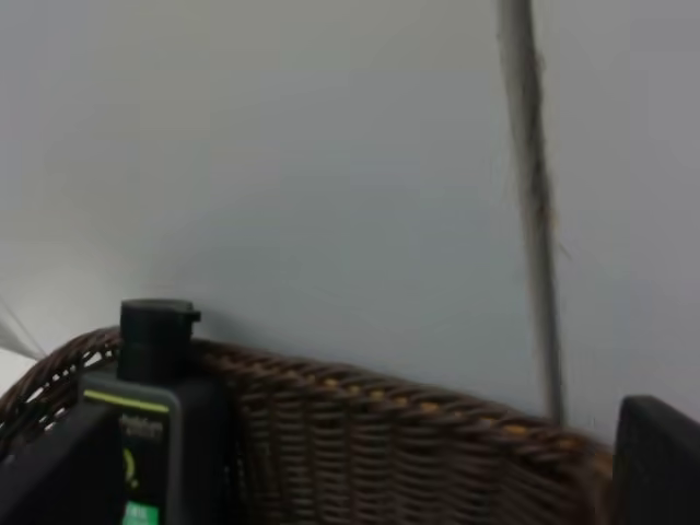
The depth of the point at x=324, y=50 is 21.2 centimeters.
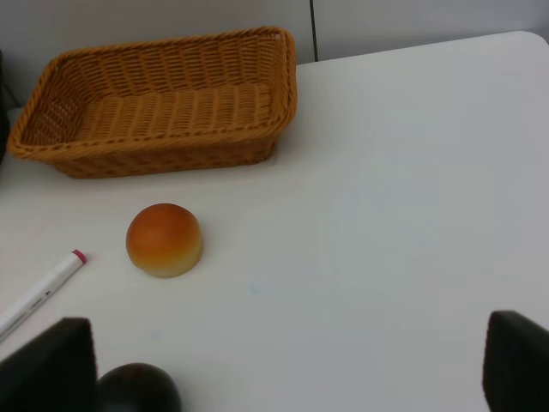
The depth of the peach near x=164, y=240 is 43.6 centimeters.
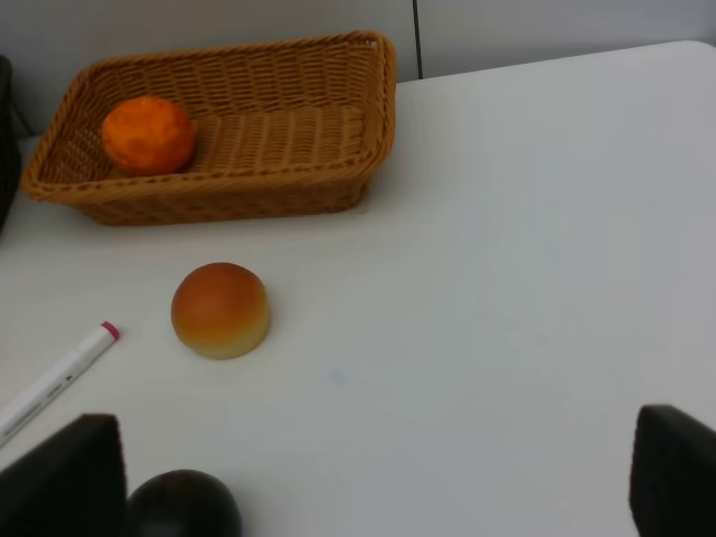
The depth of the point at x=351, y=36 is 59.7 centimeters.
